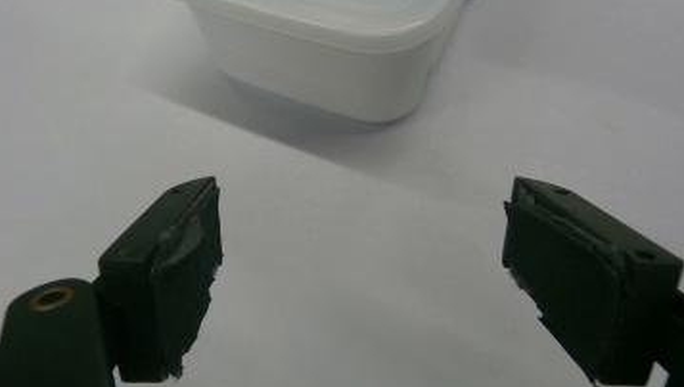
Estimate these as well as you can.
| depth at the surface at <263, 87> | 20.9 cm |
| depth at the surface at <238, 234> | 18.4 cm |
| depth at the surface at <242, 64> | 19.9 cm |
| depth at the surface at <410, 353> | 16.1 cm |
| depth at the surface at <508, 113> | 20.5 cm |
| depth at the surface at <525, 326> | 16.3 cm |
